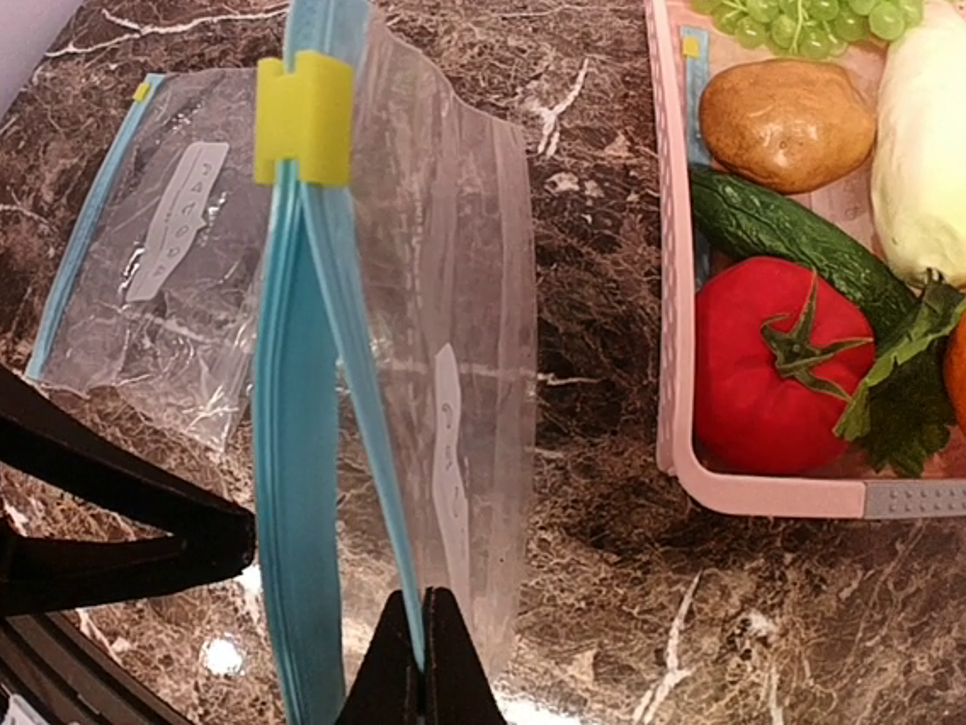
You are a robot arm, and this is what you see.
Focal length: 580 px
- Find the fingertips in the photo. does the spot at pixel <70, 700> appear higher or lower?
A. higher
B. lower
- B.
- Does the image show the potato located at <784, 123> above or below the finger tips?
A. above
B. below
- A.
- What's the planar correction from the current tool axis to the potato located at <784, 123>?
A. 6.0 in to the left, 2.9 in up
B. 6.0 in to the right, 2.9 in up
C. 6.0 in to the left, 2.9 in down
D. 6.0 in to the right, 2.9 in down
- B.
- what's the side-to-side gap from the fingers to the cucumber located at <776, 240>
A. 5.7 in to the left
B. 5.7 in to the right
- B.
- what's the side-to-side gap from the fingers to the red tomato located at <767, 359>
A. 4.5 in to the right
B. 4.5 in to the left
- A.
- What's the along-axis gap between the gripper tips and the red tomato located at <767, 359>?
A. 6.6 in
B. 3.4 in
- B.
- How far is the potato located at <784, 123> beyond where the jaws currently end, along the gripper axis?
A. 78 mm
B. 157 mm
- B.
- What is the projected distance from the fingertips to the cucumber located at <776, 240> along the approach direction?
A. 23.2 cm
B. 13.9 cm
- B.
